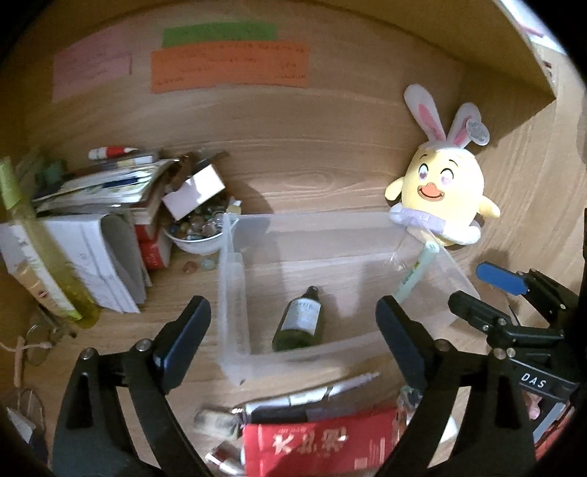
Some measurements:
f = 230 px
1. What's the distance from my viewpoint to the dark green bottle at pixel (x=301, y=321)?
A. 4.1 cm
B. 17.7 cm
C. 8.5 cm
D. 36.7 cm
B
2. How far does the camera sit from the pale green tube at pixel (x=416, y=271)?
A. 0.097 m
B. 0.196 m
B
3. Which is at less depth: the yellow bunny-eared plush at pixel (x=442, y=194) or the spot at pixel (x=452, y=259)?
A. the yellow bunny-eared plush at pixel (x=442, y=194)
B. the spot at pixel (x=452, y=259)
B
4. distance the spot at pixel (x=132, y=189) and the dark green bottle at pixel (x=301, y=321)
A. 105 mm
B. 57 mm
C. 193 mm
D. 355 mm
C
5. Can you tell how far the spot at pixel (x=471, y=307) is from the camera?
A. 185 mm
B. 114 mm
B
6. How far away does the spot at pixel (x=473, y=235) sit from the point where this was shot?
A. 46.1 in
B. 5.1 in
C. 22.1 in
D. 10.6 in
D
